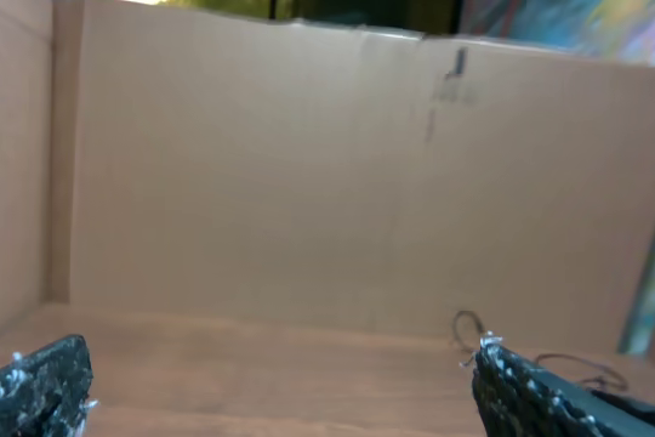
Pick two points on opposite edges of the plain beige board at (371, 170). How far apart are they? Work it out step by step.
Real size ~ 74.4 cm
Edge pixels: (356, 329), (384, 35)
Apparent size = sqrt((384 - 356)**2 + (329 - 35)**2) = 295 px
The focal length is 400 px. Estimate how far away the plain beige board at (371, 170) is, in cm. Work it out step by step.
Distance = focal length * real size / apparent size = 400 * 74.4 / 295 = 100.9 cm
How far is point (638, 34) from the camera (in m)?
1.20
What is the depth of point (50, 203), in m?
0.99
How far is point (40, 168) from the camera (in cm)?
93.3
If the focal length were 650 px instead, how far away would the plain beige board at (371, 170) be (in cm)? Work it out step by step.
Distance = focal length * real size / apparent size = 650 * 74.4 / 295 = 163.9 cm
